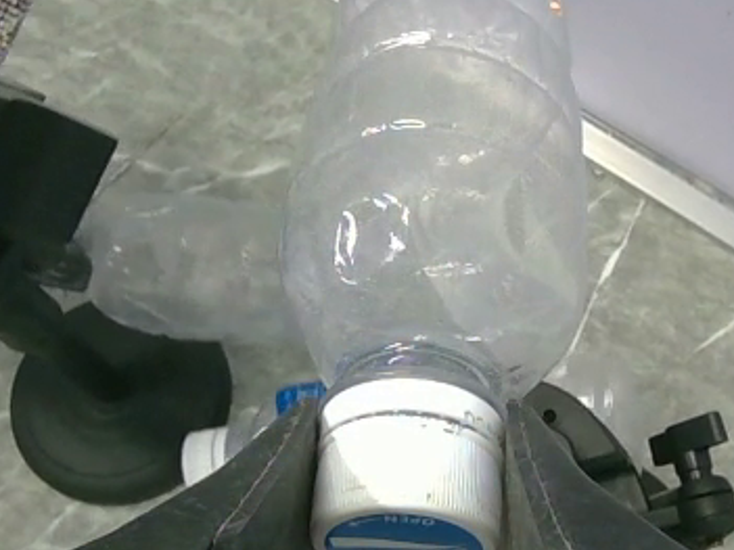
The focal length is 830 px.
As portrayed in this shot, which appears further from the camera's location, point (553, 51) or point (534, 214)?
point (553, 51)

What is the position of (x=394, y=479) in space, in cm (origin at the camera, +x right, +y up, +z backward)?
(0.4, -2.9, -11.6)

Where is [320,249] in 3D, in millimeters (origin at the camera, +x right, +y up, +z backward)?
(-8, 4, -153)

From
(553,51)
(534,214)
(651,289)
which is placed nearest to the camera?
(534,214)

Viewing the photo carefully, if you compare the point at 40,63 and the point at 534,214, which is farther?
the point at 40,63

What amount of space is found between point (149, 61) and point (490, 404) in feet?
1.477

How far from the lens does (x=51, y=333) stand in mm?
341

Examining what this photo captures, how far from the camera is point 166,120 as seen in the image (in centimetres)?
50.7

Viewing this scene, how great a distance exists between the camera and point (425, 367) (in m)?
0.131

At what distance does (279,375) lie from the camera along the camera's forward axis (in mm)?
437

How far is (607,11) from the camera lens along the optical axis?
1.426 ft

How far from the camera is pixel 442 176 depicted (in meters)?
0.152

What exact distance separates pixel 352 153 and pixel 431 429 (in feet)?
0.195

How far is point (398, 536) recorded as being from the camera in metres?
0.120

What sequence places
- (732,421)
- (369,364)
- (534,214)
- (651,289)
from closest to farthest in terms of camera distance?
(369,364), (534,214), (732,421), (651,289)

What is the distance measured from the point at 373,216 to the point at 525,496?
0.067 metres

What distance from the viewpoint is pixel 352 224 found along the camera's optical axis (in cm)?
15.0

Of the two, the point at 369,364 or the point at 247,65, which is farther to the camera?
the point at 247,65

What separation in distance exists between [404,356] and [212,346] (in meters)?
0.312

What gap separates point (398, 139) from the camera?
0.512 ft

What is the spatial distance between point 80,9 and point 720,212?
0.416m

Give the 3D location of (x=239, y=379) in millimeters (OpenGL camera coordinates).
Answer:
(-66, -55, -436)

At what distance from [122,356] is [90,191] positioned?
17.3 cm
